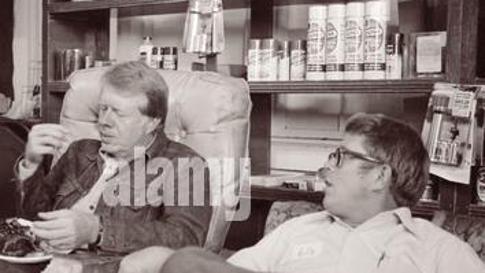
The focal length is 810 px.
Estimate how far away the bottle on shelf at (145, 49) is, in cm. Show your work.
Endpoints: (147, 36), (144, 62)
Physical size ≈ 10.7 cm
Apparent size = √((147 − 144)² + (62 − 36)²) = 26 px
Depth = focal length × physical size / apparent size = 810 × 10.7 / 26 = 333.3 cm
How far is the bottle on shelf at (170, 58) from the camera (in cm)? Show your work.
Endpoints: (169, 46), (169, 69)
Physical size ≈ 8.8 cm
Apparent size = 69 − 46 = 23 px
Depth = focal length × physical size / apparent size = 810 × 8.8 / 23 = 309.9 cm
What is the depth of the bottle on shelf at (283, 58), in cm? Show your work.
Endpoints: (284, 40), (283, 81)
Physical size ≈ 13.9 cm
Apparent size = √((284 − 283)² + (81 − 40)²) = 41 px
Depth = focal length × physical size / apparent size = 810 × 13.9 / 41 = 274.6 cm
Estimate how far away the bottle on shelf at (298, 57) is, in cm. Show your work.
Endpoints: (297, 39), (297, 80)
Physical size ≈ 13.8 cm
Apparent size = 80 − 39 = 41 px
Depth = focal length × physical size / apparent size = 810 × 13.8 / 41 = 272.6 cm
